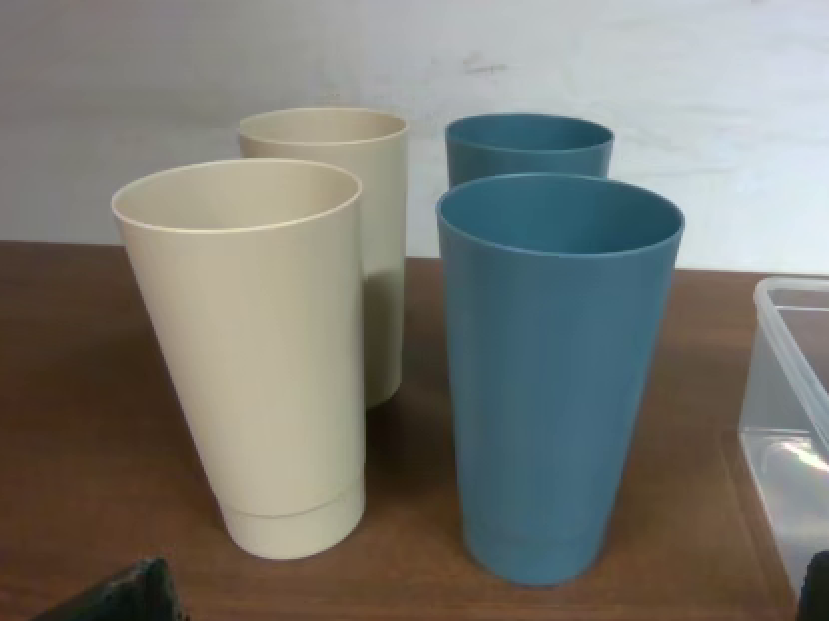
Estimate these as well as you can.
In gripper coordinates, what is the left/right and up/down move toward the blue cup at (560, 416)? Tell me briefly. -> Move 2.3 cm right and 5.0 cm down.
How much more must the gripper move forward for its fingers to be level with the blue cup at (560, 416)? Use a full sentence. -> The forward offset of the blue cup at (560, 416) from the gripper's fingertips along the approach axis is 13.4 cm.
